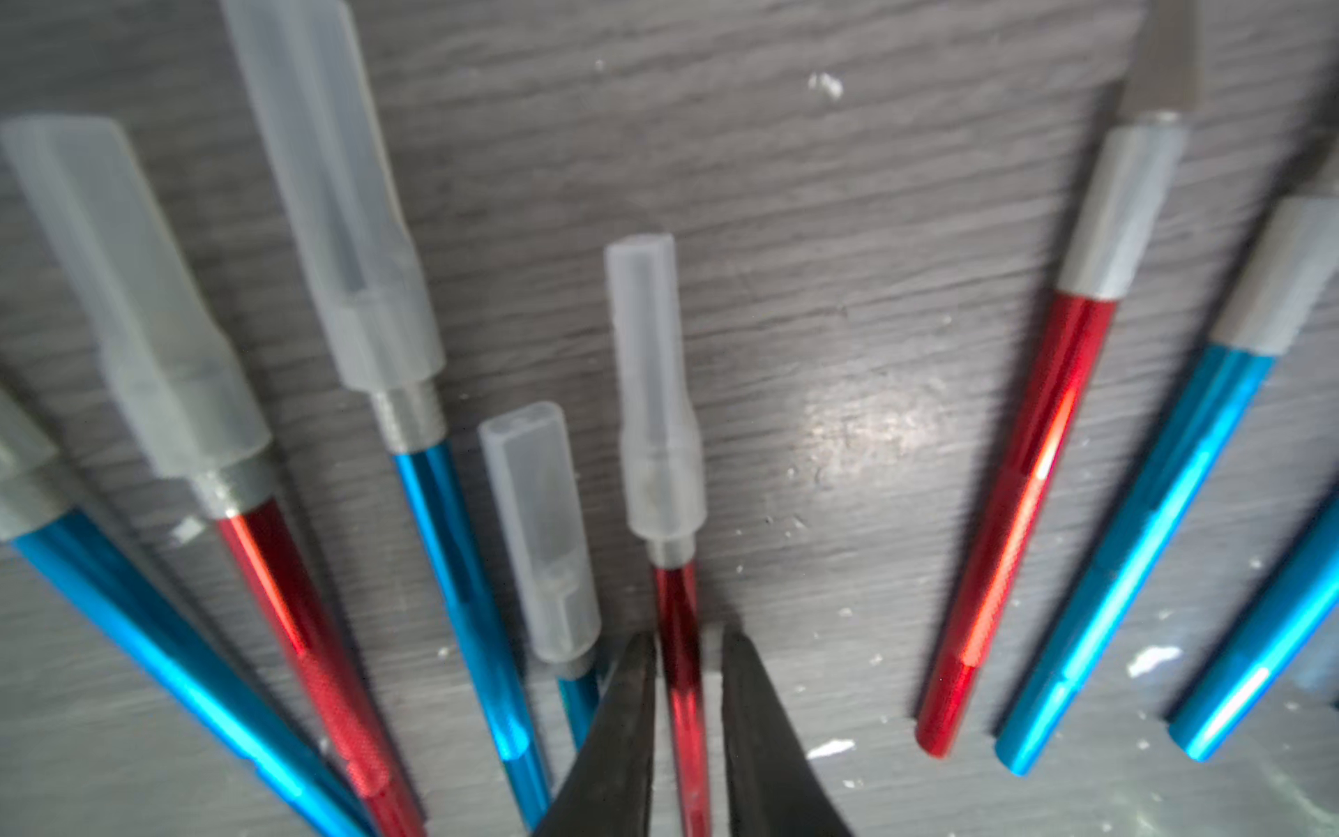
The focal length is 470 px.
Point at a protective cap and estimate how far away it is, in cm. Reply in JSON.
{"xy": [295, 39], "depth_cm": 5.3}
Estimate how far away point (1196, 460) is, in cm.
7.5
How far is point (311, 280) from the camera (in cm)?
6.1
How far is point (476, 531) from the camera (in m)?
0.081
